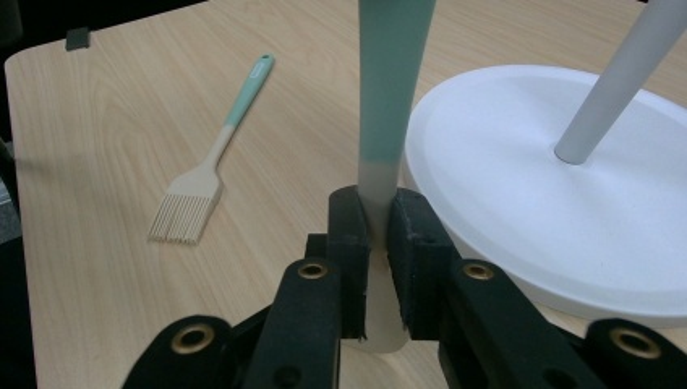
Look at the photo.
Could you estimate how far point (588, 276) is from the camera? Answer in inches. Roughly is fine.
7 in.
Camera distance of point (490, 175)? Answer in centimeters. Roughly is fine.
21 cm.
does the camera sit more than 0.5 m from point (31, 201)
No.
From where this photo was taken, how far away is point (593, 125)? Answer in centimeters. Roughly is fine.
19 cm.
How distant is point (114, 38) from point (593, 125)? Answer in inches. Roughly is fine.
17 in.
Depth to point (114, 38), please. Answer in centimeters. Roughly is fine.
36 cm.
